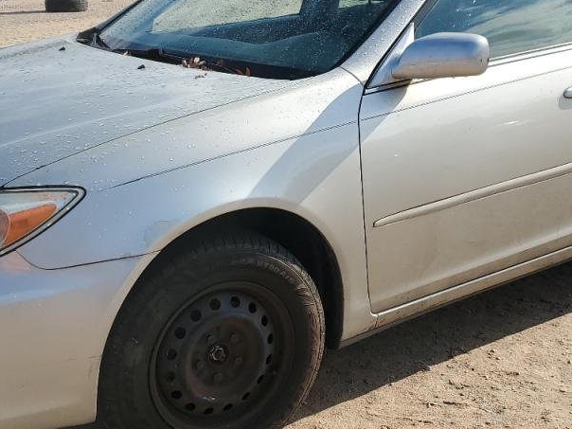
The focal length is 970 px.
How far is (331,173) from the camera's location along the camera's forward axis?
298 centimetres

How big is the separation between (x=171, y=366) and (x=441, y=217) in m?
1.08

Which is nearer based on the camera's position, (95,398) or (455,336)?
(95,398)

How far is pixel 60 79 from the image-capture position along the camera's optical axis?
338 cm

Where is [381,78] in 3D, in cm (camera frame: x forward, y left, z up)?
(313, -31, 45)

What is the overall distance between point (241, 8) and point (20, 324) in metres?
1.87

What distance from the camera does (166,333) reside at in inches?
108

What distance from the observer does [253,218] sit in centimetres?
294

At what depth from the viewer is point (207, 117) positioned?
9.38ft

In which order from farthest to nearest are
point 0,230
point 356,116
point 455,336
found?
point 455,336
point 356,116
point 0,230

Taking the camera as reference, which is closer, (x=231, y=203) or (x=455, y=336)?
(x=231, y=203)

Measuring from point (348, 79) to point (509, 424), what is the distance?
1261 mm

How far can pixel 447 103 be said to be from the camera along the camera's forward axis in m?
3.25

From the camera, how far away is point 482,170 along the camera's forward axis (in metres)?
3.35

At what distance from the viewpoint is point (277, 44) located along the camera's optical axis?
135 inches

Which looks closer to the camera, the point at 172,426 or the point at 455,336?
the point at 172,426

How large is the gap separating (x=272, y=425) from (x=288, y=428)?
0.61ft

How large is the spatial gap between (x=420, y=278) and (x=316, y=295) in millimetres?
482

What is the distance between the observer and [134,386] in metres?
2.70

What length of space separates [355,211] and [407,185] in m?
0.23

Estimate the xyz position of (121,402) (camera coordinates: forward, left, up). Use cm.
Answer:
(271, 46, -52)

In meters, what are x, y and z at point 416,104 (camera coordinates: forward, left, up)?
(3.18, -0.43, 0.36)

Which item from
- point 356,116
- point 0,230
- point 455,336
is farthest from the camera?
point 455,336
